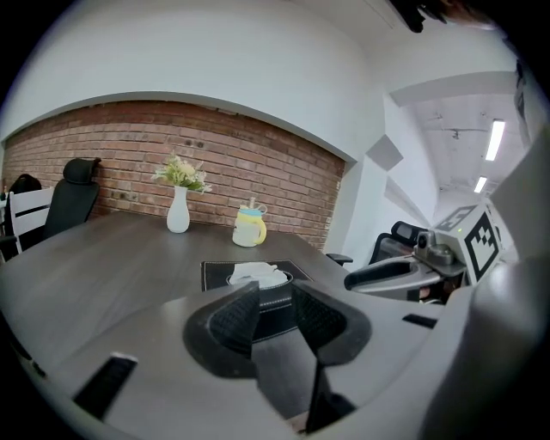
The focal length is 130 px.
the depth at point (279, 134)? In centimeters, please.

75.9 cm

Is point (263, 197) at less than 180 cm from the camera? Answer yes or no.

yes

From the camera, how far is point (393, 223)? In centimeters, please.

165.2 cm

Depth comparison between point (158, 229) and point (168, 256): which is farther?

point (158, 229)

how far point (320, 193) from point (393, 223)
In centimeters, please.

169.3 cm

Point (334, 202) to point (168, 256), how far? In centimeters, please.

114.3 cm

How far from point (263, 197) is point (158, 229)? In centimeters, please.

60.4 cm

